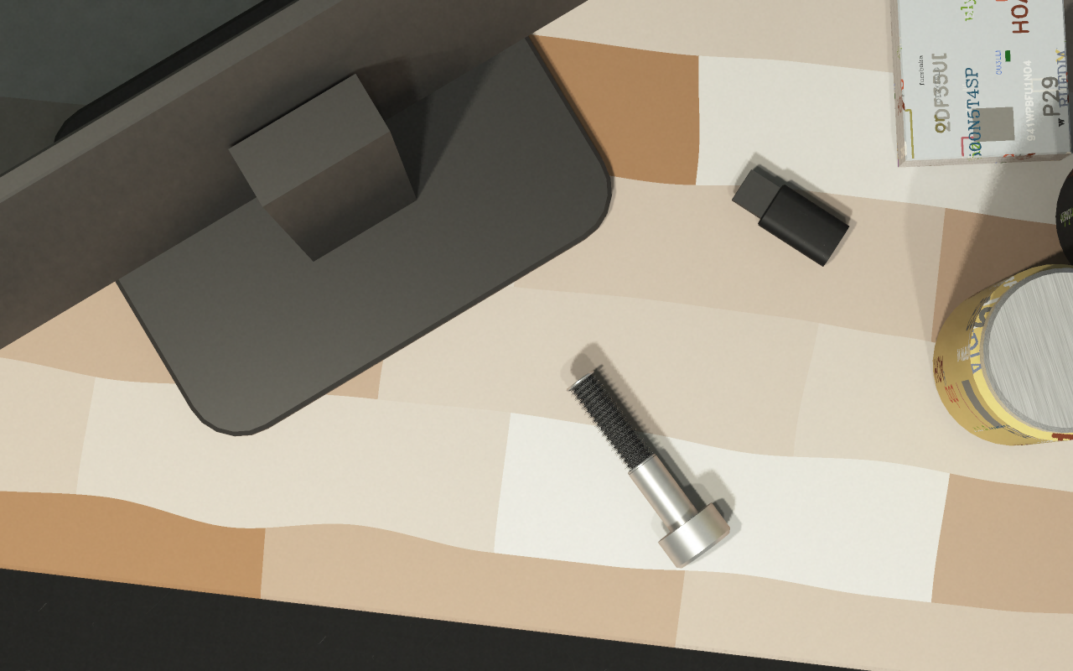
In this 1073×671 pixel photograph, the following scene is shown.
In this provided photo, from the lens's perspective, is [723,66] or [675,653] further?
[675,653]

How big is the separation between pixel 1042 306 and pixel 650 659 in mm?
922

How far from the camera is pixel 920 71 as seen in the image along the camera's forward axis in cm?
141.7

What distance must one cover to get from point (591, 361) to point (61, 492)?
0.250 metres

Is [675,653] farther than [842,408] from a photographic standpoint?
Yes

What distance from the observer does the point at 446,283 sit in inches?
56.40

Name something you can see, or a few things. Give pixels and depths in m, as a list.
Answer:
- bolt (654, 481): 1.415 m

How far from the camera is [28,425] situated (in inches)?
56.65

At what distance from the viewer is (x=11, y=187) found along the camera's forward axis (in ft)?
3.333

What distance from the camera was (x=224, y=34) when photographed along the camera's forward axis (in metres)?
1.438

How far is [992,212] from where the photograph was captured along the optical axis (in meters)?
1.445

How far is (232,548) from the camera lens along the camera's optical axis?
143.6cm

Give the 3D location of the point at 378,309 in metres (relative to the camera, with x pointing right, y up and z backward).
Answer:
(-0.072, 0.012, -1.432)

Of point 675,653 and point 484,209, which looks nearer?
point 484,209

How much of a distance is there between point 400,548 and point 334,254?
0.138 m

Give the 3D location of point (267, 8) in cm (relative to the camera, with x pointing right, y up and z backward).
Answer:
(-12.3, 15.0, -143.9)

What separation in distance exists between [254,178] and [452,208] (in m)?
0.278

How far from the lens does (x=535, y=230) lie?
1.434 m
